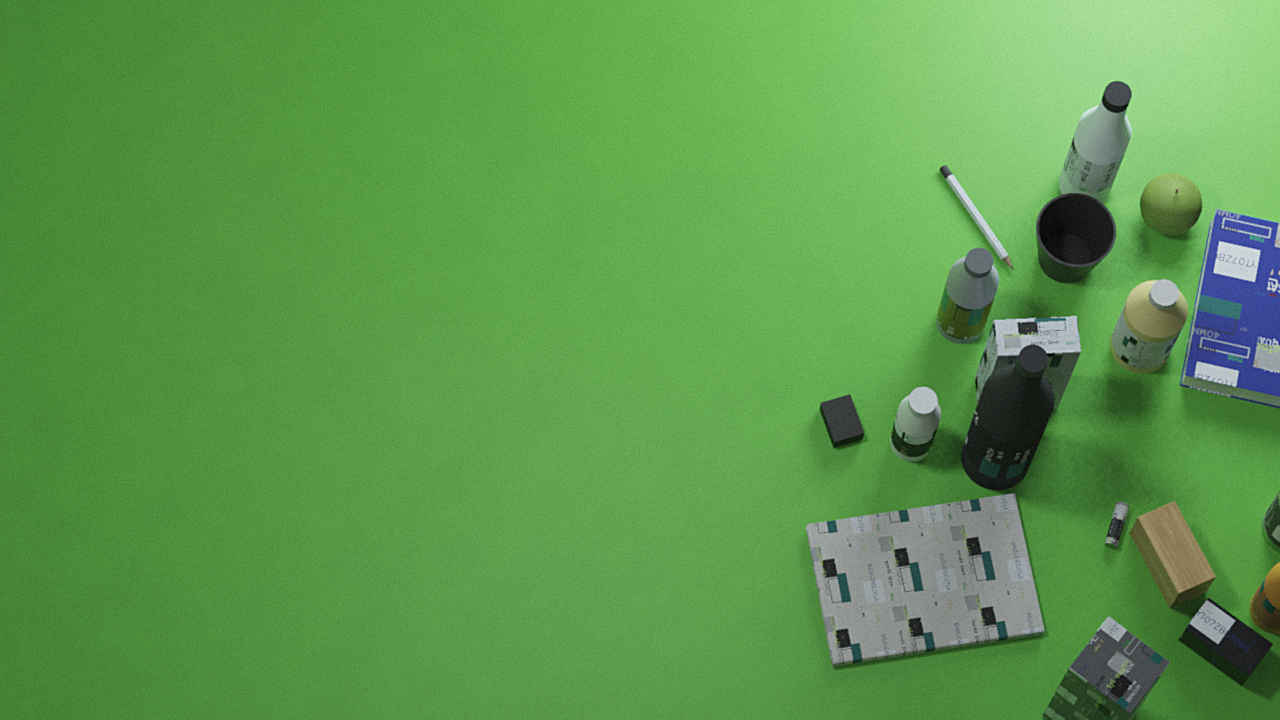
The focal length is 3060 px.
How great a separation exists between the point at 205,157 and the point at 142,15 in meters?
0.198

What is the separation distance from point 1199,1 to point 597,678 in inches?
42.25

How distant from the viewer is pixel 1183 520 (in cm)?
327.3

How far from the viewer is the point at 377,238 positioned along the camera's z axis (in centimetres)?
343.5

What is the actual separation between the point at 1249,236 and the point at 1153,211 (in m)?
0.113

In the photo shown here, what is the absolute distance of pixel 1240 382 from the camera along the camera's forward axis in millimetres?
3355

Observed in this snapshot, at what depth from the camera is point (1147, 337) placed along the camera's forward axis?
329.6 centimetres

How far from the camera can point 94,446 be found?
334.0 centimetres

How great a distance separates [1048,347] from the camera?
3217 millimetres

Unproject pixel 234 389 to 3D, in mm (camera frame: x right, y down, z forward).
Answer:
(-446, 32, 3366)

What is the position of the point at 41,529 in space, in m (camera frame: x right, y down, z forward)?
(-0.647, 0.183, 3.304)

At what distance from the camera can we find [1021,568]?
329.4cm

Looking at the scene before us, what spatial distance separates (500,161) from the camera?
3472mm

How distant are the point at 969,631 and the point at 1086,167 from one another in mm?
532

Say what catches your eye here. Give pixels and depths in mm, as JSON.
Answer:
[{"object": "box", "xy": [1225, 642], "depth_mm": 3238}, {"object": "book", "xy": [924, 579], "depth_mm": 3288}]
